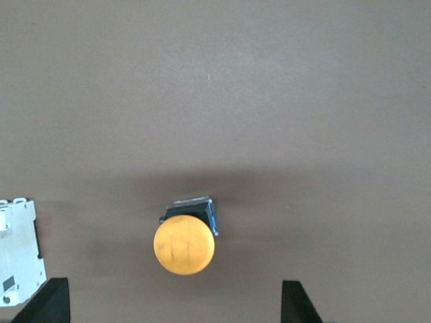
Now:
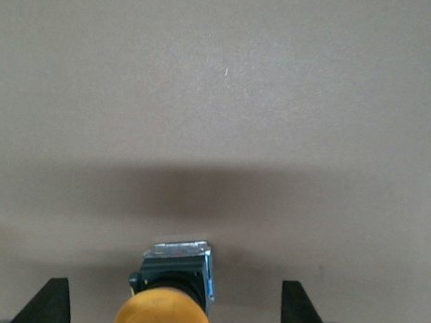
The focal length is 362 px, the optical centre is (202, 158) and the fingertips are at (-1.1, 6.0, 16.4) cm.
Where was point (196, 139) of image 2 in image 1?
[193, 125]
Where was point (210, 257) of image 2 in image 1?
[212, 204]
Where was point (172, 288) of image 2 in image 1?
[187, 215]
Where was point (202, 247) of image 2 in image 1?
[206, 199]
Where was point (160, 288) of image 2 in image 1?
[180, 215]
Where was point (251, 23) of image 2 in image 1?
[222, 41]
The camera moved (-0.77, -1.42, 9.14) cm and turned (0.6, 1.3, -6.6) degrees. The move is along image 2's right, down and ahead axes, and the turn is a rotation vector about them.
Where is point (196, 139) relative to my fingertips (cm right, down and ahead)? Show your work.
Match in image 1: (193, 125)
Lens distortion: small
Corrected for the turn = (193, 125) rotated by (-0.6, -1.3, 6.6) degrees = (188, 128)
Shift in y = 128 - 139 = -11 px
Pixels from centre = 128 - 158 = -30 px
Depth = (focal length * move down - pixels from centre * move ahead) / shift = (362 * (-1.42) - (-30) * 9.14) / (-11) = (-514.04 - (-274.2)) / (-11) = -239.84 / (-11) = 21.8 cm
Right of the camera = (x - centre x) * depth / focal length = (196 - 202) * 21.8 / 362 = -0.4 cm
Down from the camera = (y - centre y) * depth / focal length = (139 - 158) * 21.8 / 362 = -1.1 cm
Offset = (right, down, depth) - fingertips = (-0.4, -1.1, 21.8) - (-1.1, 6.0, 16.4) = (0.7, -7.1, 5.4) cm
Is that point where the fingertips would close? no
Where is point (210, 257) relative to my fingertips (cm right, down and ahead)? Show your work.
Match in image 1: (212, 204)
Lens distortion: small
Corrected for the turn = (212, 204) rotated by (-0.6, -1.3, 6.6) degrees = (198, 208)
Shift in y = 208 - 257 = -49 px
Pixels from centre = 208 - 158 = 50 px
Depth = (focal length * move down - pixels from centre * move ahead) / shift = (362 * (-1.42) - 50 * 9.14) / (-49) = (-514.04 - 457) / (-49) = -971.04 / (-49) = 19.8 cm
Right of the camera = (x - centre x) * depth / focal length = (210 - 202) * 19.8 / 362 = 0.4 cm
Down from the camera = (y - centre y) * depth / focal length = (257 - 158) * 19.8 / 362 = 5.4 cm
Offset = (right, down, depth) - fingertips = (0.4, 5.4, 19.8) - (-1.1, 6.0, 16.4) = (1.5, -0.6, 3.4) cm
Is that point where the fingertips would close? no
